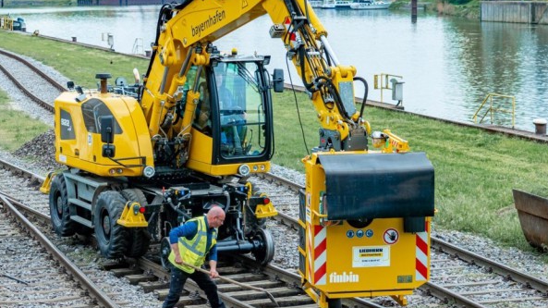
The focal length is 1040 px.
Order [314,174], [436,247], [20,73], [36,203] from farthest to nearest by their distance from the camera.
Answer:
1. [20,73]
2. [36,203]
3. [436,247]
4. [314,174]

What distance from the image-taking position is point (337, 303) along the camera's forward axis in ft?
40.0

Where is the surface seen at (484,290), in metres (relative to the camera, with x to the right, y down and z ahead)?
(2.83, 1.84, 13.99)

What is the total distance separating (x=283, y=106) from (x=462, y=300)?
24.3 meters

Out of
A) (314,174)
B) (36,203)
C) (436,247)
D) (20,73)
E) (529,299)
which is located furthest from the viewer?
(20,73)

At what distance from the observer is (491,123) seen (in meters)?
35.3

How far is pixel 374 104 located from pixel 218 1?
23.5 metres

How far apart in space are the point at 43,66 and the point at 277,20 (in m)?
40.1

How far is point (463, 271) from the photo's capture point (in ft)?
49.2

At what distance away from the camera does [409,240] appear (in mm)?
11609

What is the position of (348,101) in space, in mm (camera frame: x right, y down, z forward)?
(813, -572, 11306)

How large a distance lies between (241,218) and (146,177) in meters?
1.65

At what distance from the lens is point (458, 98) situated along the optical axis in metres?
48.2

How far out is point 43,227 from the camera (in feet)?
60.6

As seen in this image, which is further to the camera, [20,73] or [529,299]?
[20,73]

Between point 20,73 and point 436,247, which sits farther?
point 20,73

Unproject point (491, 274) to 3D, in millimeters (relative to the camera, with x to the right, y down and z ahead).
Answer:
(3104, 1717, 14878)

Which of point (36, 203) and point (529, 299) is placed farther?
point (36, 203)

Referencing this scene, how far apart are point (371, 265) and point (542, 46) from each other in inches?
2714

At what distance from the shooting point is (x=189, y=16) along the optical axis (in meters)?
14.6

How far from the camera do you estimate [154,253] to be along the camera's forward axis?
1597 centimetres

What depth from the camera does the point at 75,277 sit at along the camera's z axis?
14.7 metres

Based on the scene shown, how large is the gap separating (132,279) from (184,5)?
3.93m
